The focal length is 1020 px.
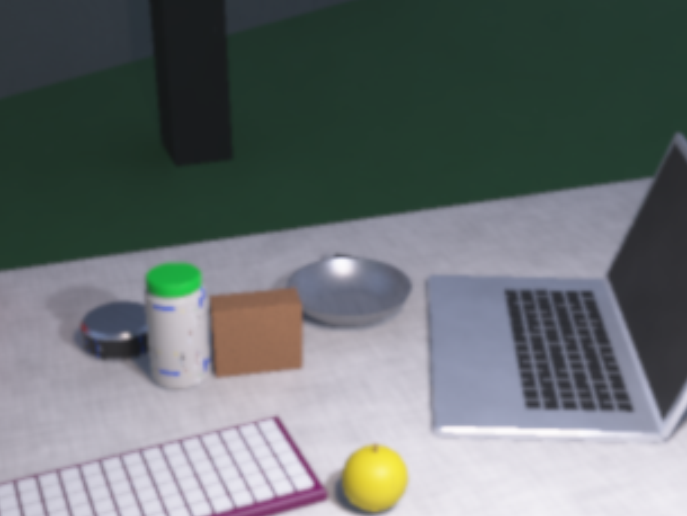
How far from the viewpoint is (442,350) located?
1.146m

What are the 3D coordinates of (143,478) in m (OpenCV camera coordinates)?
(-0.182, 0.201, 0.935)

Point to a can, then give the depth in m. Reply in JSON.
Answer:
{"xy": [116, 332], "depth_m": 1.137}

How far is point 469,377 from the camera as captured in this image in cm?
109.6

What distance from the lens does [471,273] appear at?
4.407ft

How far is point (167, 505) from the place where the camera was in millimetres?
901

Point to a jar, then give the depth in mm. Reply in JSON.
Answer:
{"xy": [176, 325], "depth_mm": 1056}

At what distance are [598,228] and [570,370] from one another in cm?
42.0

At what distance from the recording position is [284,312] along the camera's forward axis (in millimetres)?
1098

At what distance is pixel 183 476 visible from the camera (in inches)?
36.91

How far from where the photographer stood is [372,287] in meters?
1.286

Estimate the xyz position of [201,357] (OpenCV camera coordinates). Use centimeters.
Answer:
(-14.9, 10.5, 108.8)

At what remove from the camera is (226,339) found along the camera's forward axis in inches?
43.21

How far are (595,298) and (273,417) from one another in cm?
46.0
